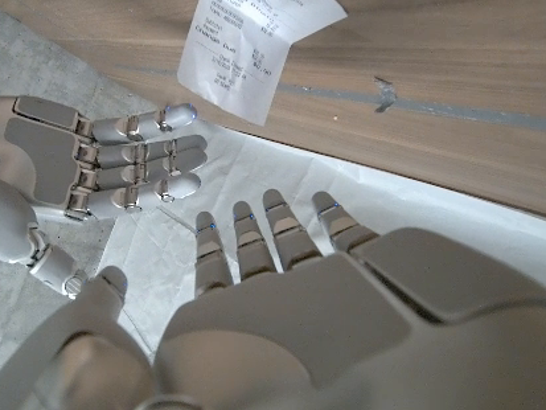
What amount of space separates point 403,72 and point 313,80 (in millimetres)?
72

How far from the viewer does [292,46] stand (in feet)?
0.71

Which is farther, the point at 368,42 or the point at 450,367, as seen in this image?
the point at 368,42

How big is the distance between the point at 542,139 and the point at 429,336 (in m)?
0.20

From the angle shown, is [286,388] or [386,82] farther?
[386,82]

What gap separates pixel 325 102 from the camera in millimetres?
279

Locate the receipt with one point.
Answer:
(251,35)

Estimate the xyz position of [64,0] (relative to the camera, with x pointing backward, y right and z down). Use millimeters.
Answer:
(-306, -249, -227)

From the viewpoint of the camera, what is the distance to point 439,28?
0.16 m

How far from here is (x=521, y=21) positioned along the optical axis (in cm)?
14.0

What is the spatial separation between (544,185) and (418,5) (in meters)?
0.18

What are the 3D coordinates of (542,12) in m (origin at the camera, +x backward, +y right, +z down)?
(-0.134, 0.096, -0.065)

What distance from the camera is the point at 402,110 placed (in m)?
0.24

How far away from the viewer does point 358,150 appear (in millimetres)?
356

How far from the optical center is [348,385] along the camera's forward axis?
0.05 metres

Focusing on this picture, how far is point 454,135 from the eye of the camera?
24.4 centimetres

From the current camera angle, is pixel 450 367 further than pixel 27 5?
No

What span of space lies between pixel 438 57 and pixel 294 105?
0.15 m
